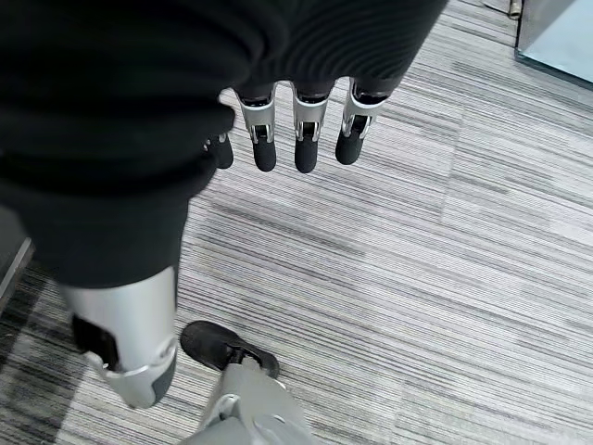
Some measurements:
How far off is the spot at pixel <323, 252> from whoever took this picture?
A. 0.96 meters
B. 0.56 meters
B

Estimate the distance between the camera and the spot at pixel <585, 288>.
A. 0.86 meters
B. 0.38 meters
C. 1.31 meters
D. 0.57 meters
D

What depth would a depth sensor at the camera report for the spot at pixel <295, 185>?
A. 0.59 meters
B. 0.15 meters
C. 0.30 meters
A

Which of these two is further from the camera: the spot at pixel <224, 83>, the spot at pixel <254, 360>?
A. the spot at pixel <254, 360>
B. the spot at pixel <224, 83>
A

Please tell me the depth of the spot at pixel <112, 368> as seen from the camera.
A. 0.12 meters
B. 0.08 meters
C. 0.05 meters
B

